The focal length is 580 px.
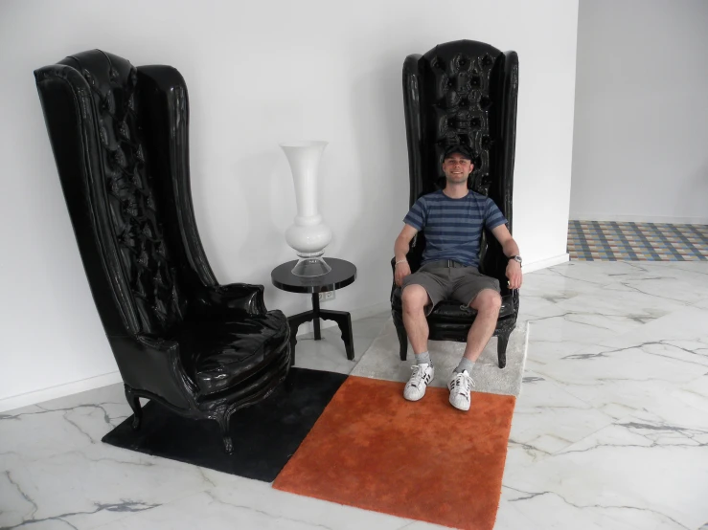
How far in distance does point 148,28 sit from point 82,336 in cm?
149

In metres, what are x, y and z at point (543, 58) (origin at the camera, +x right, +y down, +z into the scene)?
(1.28, -1.39, 3.87)

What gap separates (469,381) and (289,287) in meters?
0.95

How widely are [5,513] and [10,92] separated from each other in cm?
166

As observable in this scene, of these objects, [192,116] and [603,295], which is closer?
[192,116]

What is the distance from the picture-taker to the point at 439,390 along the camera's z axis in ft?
8.86

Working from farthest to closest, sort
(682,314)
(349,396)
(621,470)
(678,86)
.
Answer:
1. (678,86)
2. (682,314)
3. (349,396)
4. (621,470)

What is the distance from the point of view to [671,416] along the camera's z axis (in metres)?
2.45

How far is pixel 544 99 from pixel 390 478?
2.91 meters

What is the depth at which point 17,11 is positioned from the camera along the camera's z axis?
2342 mm

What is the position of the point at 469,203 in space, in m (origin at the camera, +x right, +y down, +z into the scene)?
(0.59, -0.31, 2.91)

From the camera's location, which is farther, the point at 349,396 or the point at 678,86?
the point at 678,86

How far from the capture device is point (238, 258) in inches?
123

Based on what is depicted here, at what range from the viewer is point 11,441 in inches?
96.8

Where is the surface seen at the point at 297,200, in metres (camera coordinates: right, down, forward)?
(-0.28, -0.32, 2.84)

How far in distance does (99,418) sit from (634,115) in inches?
199

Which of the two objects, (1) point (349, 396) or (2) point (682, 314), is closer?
(1) point (349, 396)

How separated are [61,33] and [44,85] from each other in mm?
557

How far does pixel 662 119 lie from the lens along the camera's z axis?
5.23 metres

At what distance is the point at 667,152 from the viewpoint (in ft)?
17.4

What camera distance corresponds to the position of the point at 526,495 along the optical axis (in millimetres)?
2020

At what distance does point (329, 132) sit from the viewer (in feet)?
10.6

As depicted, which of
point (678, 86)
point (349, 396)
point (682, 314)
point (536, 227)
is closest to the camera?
point (349, 396)
